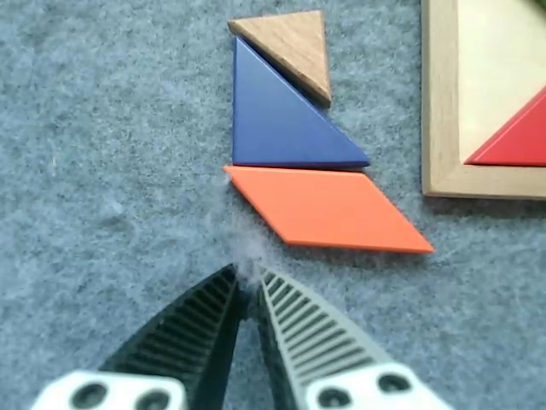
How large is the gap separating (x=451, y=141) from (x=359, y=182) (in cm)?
3.4

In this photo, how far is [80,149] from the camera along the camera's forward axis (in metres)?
0.142

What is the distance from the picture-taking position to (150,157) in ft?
0.461

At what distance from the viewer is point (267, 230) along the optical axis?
0.135 meters

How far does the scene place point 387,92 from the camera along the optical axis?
13.9 centimetres

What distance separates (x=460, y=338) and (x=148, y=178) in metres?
0.120

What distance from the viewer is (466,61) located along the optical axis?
13.5 centimetres

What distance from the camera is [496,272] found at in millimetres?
130

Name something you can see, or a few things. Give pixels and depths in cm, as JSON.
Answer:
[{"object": "dark blue triangle", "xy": [278, 120], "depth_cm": 13.1}, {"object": "wooden triangle", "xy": [291, 42], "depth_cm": 13.3}, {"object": "orange parallelogram", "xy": [328, 210], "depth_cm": 12.5}]

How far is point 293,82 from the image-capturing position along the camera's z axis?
136 millimetres

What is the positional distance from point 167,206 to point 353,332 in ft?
0.260

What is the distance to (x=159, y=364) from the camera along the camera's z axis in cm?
8.4

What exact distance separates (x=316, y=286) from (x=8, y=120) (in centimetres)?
13.0

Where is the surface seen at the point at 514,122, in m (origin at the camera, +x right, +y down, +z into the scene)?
(0.079, -0.027, 0.127)

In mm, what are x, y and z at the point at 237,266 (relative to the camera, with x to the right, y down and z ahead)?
(-12, 21, 132)

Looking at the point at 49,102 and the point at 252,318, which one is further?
the point at 49,102
